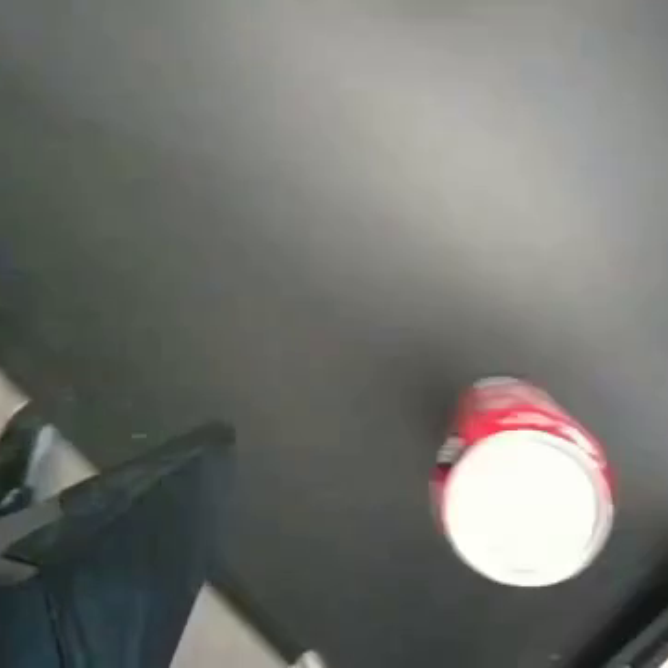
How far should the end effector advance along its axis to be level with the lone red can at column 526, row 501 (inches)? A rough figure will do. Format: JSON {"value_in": 3}
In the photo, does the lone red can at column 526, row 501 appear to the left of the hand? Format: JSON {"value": false}
